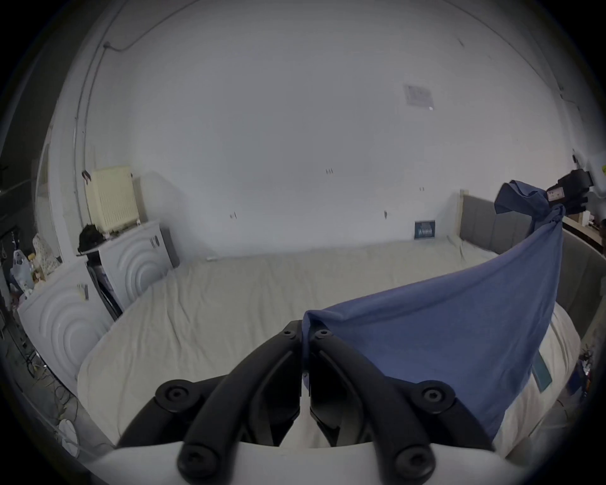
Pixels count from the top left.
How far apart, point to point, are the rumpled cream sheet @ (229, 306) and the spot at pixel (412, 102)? 1.514 metres
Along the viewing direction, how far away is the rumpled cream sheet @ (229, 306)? Roughly 0.641 metres from the viewpoint.
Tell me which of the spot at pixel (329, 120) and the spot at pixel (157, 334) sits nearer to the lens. That's the spot at pixel (157, 334).
